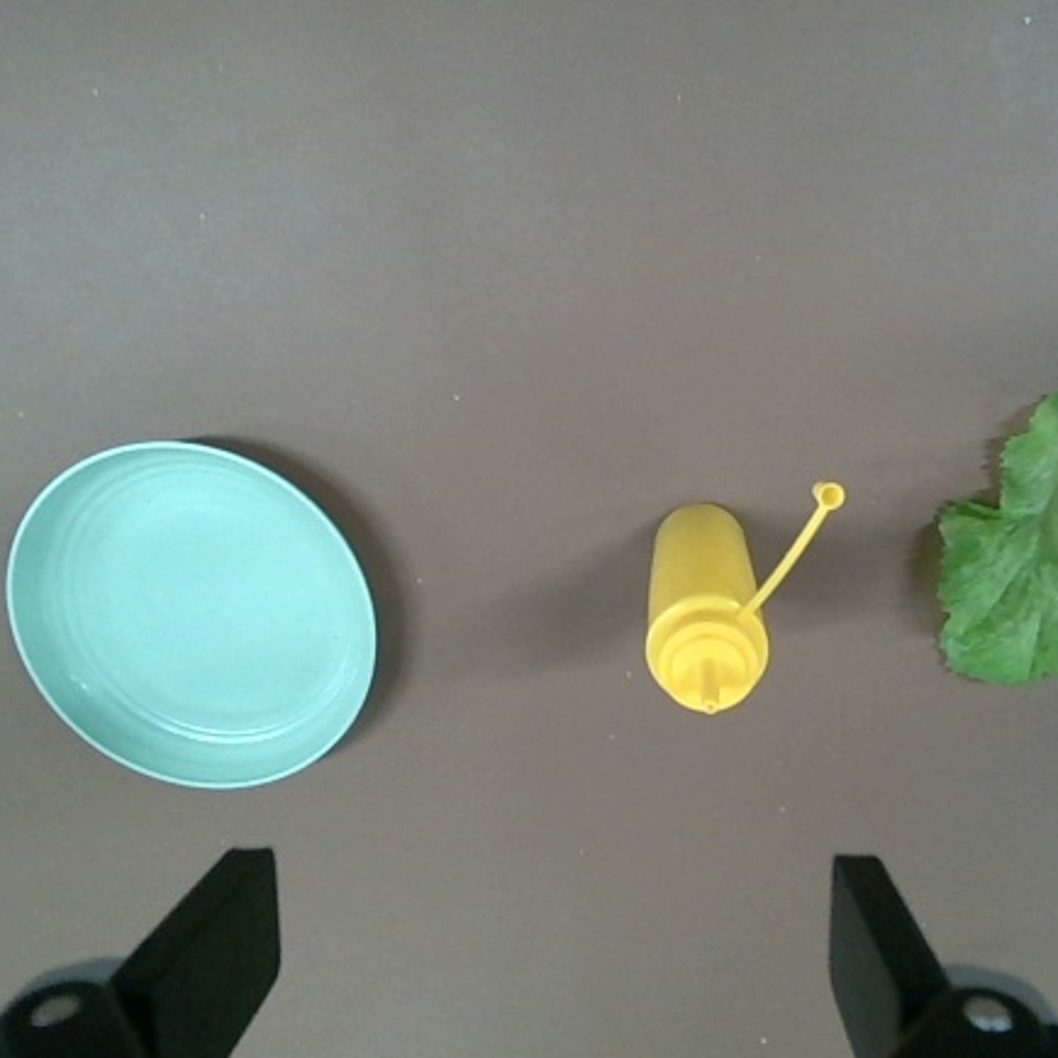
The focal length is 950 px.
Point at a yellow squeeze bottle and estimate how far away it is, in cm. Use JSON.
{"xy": [708, 644], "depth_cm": 35.5}
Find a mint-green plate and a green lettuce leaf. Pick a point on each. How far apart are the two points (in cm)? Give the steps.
Mint-green plate: pixel (188, 603), depth ≈ 51.6 cm
Green lettuce leaf: pixel (1044, 591), depth ≈ 48.8 cm
Difference in the image plane ≈ 45.8 cm
Depth difference = 51.6 - 48.8 = 2.8 cm
Straight-line distance = √(difference in the image plane² + depth difference²) = √(45.8² + 2.8²) = 45.9 cm
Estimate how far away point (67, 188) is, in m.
0.459
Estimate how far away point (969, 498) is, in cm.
48.7
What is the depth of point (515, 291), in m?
0.464
